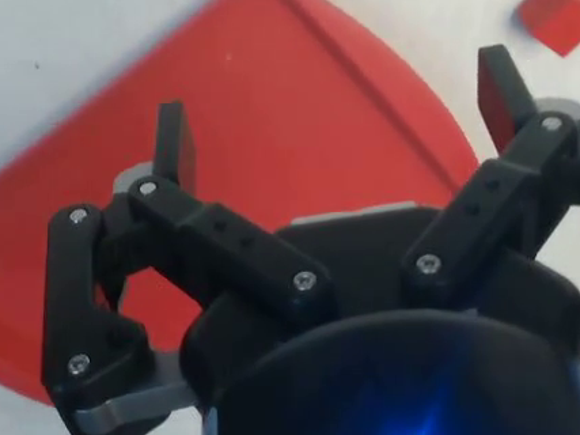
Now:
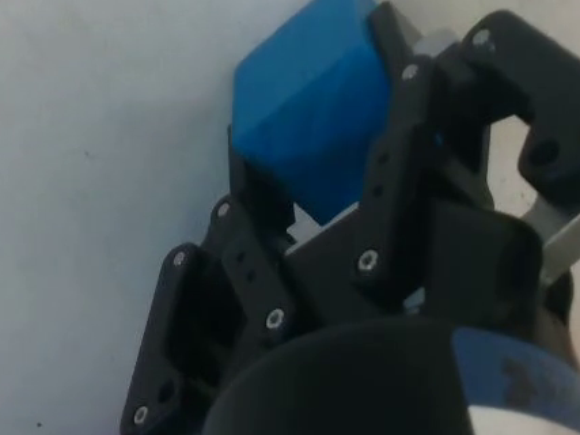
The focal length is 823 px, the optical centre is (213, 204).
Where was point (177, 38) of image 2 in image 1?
out of view
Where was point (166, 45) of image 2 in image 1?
out of view
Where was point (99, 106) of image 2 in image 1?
out of view
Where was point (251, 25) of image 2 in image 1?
out of view
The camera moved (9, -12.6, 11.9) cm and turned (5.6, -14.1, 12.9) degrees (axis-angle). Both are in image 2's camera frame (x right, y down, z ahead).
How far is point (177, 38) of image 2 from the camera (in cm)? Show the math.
Same point in image 1: out of view, so can't triangulate
Depth by eye ≈ 27.6 cm
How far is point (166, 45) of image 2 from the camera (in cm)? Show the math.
Same point in image 1: out of view, so can't triangulate
Depth by eye ≈ 27.7 cm
